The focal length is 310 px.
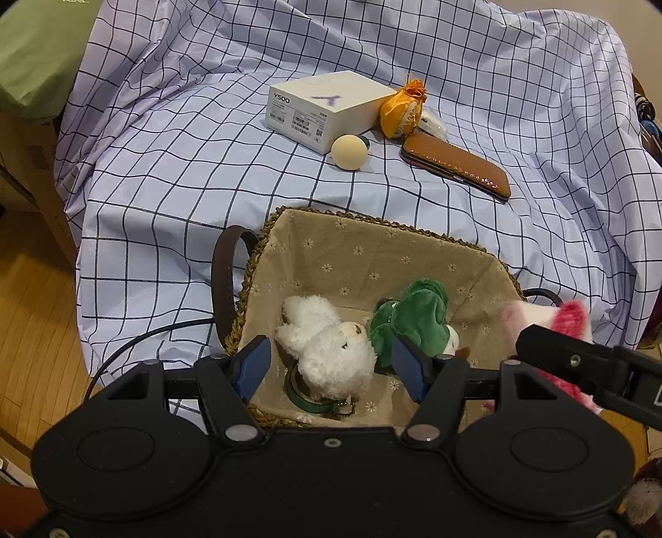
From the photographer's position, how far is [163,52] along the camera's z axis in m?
0.34

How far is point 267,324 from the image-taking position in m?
0.21

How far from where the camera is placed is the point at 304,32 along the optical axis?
429 millimetres

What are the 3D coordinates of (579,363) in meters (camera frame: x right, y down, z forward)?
(0.090, 0.034, 0.082)

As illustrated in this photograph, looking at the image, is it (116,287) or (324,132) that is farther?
(324,132)

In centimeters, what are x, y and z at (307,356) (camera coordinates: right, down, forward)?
(-1.9, 6.1, 21.2)

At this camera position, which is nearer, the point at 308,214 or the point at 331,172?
the point at 308,214

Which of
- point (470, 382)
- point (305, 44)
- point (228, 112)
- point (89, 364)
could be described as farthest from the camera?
point (305, 44)

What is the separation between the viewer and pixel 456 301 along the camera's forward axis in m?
0.31

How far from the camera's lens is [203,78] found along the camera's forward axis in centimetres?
40.2

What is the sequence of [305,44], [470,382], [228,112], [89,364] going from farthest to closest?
[305,44], [228,112], [89,364], [470,382]

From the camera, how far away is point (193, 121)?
317 millimetres

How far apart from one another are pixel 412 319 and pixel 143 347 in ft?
0.76

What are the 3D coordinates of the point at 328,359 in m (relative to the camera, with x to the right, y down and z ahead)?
(-0.004, 0.062, 0.208)

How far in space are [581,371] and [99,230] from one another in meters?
0.37

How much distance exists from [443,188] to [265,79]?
1.182ft

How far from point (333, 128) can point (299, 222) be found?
0.12 m

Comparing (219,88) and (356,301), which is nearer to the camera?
(356,301)

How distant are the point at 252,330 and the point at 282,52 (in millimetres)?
521

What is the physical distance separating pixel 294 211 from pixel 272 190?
1.30 inches

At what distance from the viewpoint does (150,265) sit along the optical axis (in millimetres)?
268

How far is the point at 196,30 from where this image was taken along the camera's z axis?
38.5 cm

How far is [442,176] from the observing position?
35.2cm
